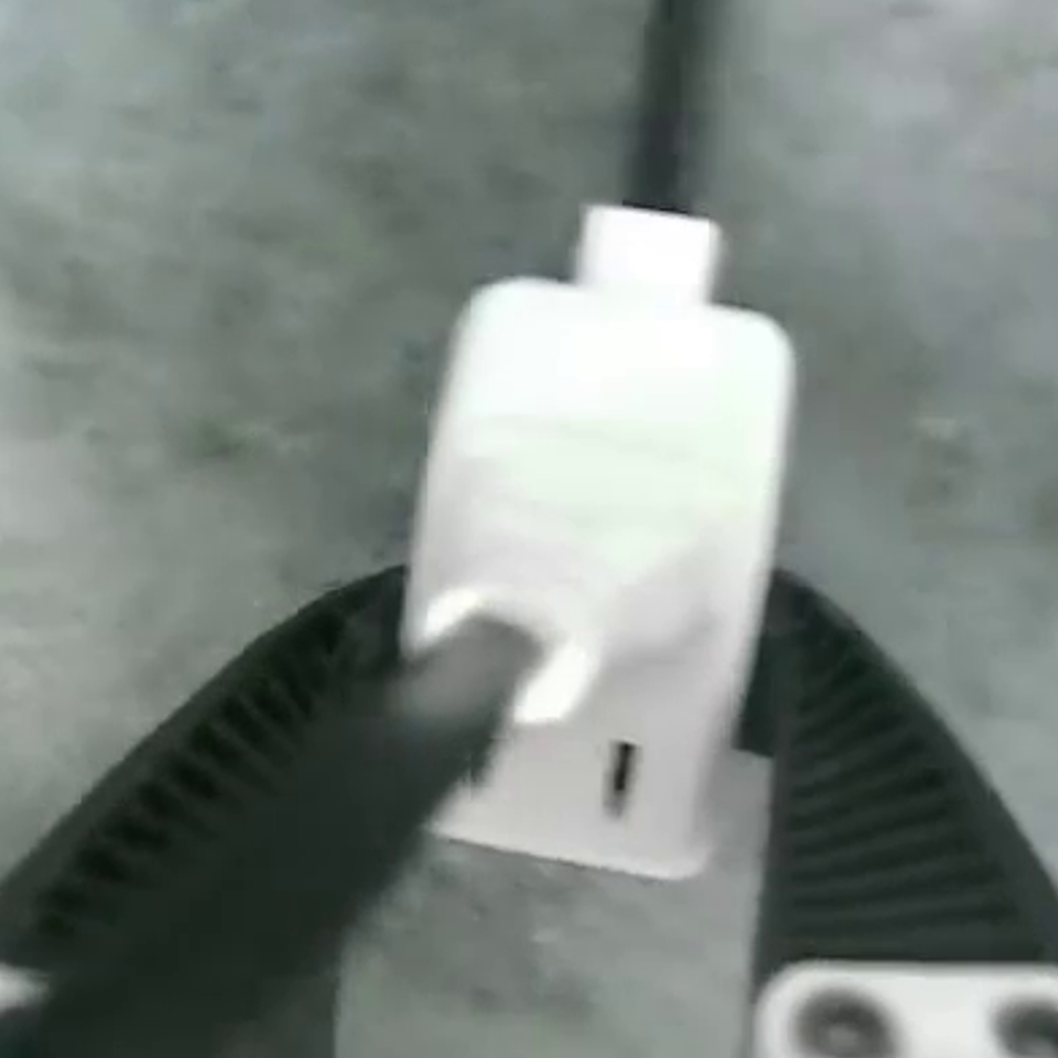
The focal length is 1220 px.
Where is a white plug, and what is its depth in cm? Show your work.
Position in the image: (615, 412)
Endpoints: (542, 854), (648, 216)
Apparent size = sqrt((648 - 542)^2 + (854 - 216)^2) = 647 px
Actual size ≈ 5.8 cm
Depth = focal length * actual size / apparent size = 1220 * 5.8 / 647 = 10.9 cm
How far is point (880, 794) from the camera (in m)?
0.093
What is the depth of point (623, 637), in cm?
9.8
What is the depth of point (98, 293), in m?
0.123
